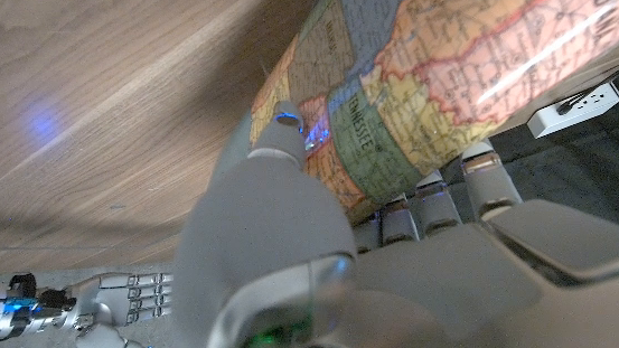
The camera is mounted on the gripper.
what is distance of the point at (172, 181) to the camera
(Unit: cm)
46.3 centimetres
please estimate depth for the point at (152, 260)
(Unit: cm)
96.4 centimetres
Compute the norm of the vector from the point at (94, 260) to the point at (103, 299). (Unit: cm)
41.3 centimetres
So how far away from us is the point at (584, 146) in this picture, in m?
0.593 metres
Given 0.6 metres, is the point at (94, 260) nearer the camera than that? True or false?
false
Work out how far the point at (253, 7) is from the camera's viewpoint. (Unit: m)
0.219 metres
